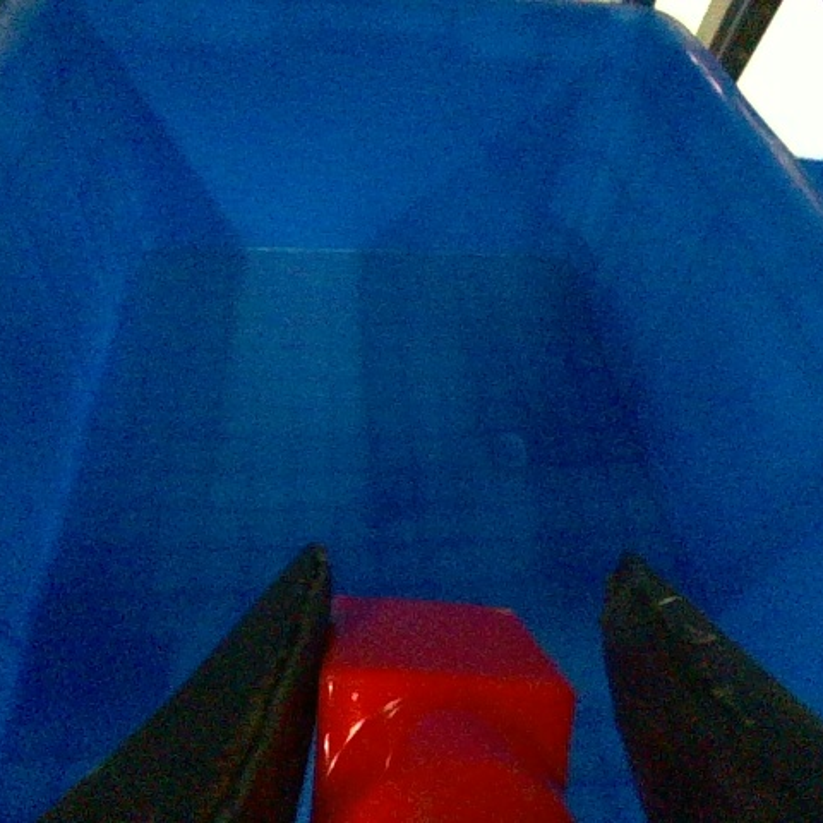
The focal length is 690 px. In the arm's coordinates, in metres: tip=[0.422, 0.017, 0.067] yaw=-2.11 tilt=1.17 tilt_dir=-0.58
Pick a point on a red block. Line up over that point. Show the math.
Red block: at (432, 710)
Going straight down, the gripper lands at: (459, 583)
Error right in the picture ≈ -0.006 m
Error up in the picture ≈ -0.021 m
Picture right, in the arm's axes = (cos(yaw), sin(yaw)) = (cos(-2.11), sin(-2.11)) = (-0.513, -0.858)
Picture up, in the arm's axes = (-sin(yaw), cos(yaw)) = (0.858, -0.513)
Move = error right × picture right + error up × picture up = -0.006 × (-0.513, -0.858) + (-0.021) × (0.858, -0.513) = (-0.015, 0.016) m
Goal = tip + move = (0.422, 0.017) + (-0.015, 0.016) = (0.407, 0.033) m
Distance to move = √((-0.015)² + 0.016²) = 0.022 m
Lined up to begin with (within 0.02 m)? 0.022 ≥ 0.02, so no
